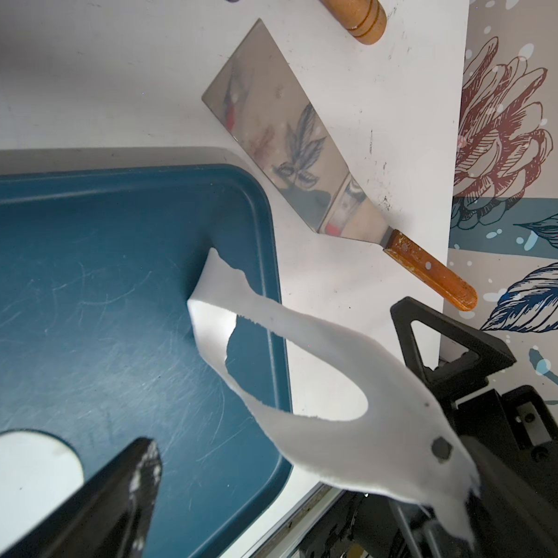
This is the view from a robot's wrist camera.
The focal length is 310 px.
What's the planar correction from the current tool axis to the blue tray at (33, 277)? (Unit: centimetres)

The alignment correction needed for the blue tray at (33, 277) in the gripper's frame is 12.8 centimetres left and 2.0 centimetres up.

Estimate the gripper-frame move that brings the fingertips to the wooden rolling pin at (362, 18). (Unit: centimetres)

It's 4.2 centimetres right, 14.3 centimetres up and 24.1 centimetres forward in the gripper's frame.

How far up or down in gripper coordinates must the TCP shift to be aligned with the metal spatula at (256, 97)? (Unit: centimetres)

In the tool frame, the vertical correction needed to align with the metal spatula at (256, 97) is 9.1 centimetres up.

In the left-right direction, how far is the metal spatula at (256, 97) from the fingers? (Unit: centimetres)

About 3.6 centimetres left, I think.

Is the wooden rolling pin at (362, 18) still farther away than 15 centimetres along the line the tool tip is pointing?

yes

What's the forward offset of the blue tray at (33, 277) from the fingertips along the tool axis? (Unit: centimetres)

6.7 centimetres forward.

